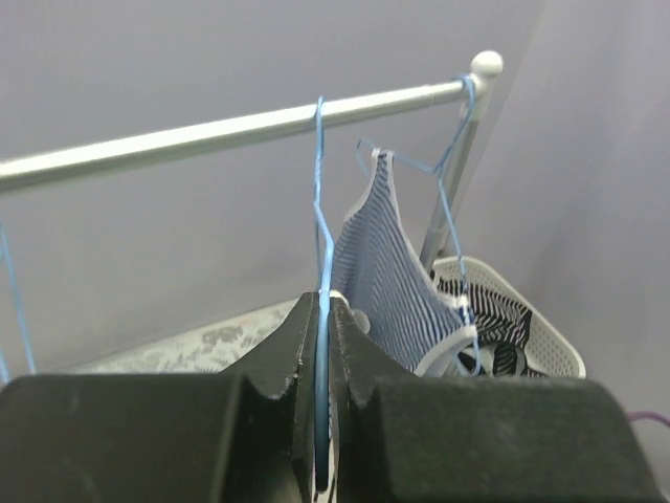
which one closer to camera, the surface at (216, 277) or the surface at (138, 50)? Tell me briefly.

The surface at (138, 50).

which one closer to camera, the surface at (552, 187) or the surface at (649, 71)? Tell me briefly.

The surface at (649, 71).

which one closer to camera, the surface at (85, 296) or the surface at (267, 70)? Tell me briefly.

The surface at (267, 70).

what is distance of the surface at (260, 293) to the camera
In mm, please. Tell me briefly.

Depth: 859 mm.

